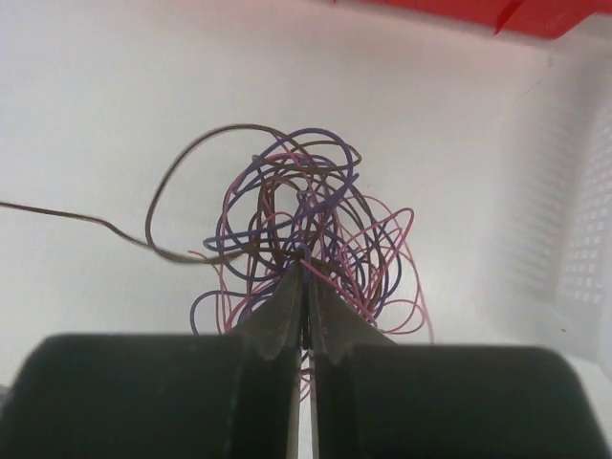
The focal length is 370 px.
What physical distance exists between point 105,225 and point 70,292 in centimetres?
6.9

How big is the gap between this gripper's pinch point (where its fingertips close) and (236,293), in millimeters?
199

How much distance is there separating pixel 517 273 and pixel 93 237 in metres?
0.397

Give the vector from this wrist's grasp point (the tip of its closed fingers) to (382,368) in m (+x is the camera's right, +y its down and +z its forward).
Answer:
(0.007, -0.006, -0.118)

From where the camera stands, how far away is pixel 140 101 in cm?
34.9

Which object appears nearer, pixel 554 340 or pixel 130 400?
pixel 130 400

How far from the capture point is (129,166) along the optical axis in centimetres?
34.4

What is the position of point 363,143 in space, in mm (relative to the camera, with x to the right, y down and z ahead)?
(52, -82, 353)

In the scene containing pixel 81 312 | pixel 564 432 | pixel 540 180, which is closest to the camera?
pixel 564 432

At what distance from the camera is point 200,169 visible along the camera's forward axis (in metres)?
0.346

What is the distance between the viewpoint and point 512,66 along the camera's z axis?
36.4 centimetres

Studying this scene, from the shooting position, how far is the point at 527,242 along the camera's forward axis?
351 millimetres

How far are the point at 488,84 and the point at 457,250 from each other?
16.5 centimetres

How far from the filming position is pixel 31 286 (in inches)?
13.11

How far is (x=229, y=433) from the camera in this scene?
0.096 ft

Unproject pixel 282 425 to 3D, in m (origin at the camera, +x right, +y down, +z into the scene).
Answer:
(-0.005, 0.033, 0.063)

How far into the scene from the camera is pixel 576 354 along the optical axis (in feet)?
1.130

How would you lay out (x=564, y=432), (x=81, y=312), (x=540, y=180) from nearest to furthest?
1. (x=564, y=432)
2. (x=81, y=312)
3. (x=540, y=180)

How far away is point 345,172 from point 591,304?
258mm

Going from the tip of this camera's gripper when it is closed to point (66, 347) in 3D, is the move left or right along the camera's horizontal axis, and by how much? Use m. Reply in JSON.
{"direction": "left", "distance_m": 0.020}

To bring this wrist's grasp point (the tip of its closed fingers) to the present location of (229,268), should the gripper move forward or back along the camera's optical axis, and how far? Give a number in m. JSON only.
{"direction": "forward", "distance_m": 0.186}

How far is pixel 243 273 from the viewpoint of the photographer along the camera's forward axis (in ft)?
1.111

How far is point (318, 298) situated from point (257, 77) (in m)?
0.304

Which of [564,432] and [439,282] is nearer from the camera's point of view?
[564,432]

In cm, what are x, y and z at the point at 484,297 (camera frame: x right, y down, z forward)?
(16.4, 6.3, 34.6)

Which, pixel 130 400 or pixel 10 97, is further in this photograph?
pixel 10 97

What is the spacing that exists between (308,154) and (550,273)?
9.94 inches
